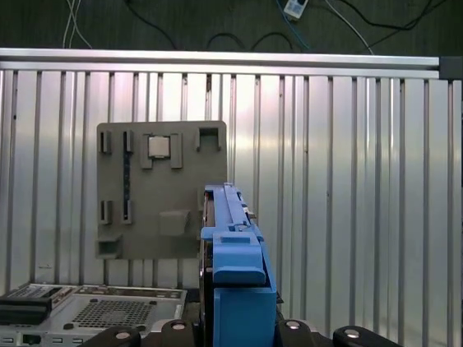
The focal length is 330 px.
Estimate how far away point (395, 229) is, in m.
0.528
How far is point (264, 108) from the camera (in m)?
0.535
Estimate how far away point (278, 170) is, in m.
0.531
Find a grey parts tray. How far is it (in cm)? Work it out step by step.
Location: (156, 166)
Opposite edges: (161, 122), (161, 257)
Size in the image = 257 − 122 = 135 px
Physical size ≈ 21.5 cm
Distance = focal length × physical size ÷ size in the image = 330 × 21.5 ÷ 135 = 52.6 cm
